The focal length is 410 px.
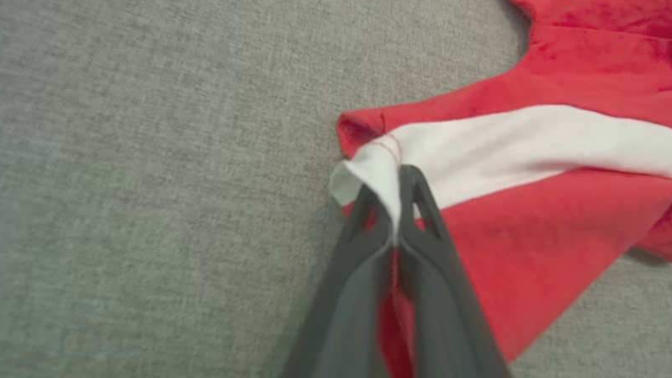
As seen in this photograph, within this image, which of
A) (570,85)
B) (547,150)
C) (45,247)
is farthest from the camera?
(570,85)

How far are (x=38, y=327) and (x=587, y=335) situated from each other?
13.6 centimetres

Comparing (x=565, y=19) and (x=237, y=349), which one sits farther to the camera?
(x=565, y=19)

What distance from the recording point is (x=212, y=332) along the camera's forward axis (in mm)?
92

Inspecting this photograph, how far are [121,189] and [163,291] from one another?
0.082 ft

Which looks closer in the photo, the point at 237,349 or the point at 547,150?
the point at 237,349

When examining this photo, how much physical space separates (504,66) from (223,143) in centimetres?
11.6

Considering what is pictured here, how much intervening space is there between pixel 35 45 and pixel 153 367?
8.2 cm

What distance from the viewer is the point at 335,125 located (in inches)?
4.79

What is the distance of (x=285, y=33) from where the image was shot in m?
0.131

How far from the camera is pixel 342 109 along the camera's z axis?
0.410 feet

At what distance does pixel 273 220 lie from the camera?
0.105 meters

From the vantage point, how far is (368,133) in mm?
123

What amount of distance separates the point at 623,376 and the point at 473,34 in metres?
0.132

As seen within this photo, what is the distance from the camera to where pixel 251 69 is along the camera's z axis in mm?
121

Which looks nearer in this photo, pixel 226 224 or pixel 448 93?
pixel 226 224

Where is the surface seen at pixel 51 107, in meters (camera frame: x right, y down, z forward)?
(-0.066, -0.019, 0.100)

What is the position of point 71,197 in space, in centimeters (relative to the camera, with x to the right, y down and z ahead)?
(-5.6, 0.2, 9.4)

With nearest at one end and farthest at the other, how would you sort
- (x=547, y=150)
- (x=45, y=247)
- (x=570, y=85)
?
(x=45, y=247) < (x=547, y=150) < (x=570, y=85)

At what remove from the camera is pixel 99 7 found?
0.115 metres

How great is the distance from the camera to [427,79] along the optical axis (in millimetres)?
142

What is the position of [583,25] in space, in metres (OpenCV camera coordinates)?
(0.114, -0.075, 0.174)
